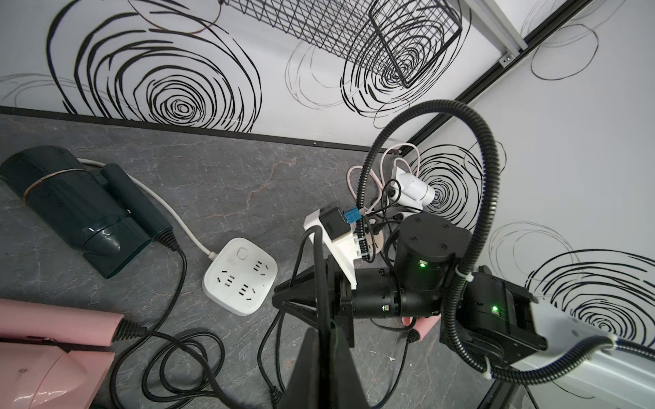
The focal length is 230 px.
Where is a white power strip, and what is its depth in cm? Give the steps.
Location: (242, 271)
Opposite edges: (214, 259), (267, 294)
Apparent size = √((267 - 214)² + (294 - 259)²) = 64 px
Physical size ≈ 9.7 cm
Distance = focal length · physical size / apparent size = 230 · 9.7 / 64 = 34.9 cm
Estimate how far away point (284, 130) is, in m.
0.609
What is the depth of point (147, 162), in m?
0.393
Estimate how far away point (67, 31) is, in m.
0.308
